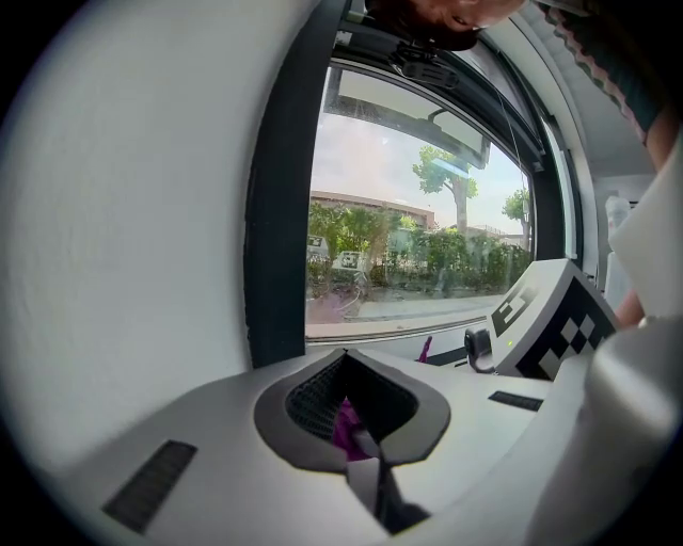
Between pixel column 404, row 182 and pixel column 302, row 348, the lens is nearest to pixel column 302, row 348.
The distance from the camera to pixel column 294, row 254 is 11 centimetres.
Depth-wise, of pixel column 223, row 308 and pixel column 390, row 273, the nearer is pixel column 223, row 308.
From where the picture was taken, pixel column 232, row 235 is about 8 centimetres away.
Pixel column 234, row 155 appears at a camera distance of 7 centimetres.
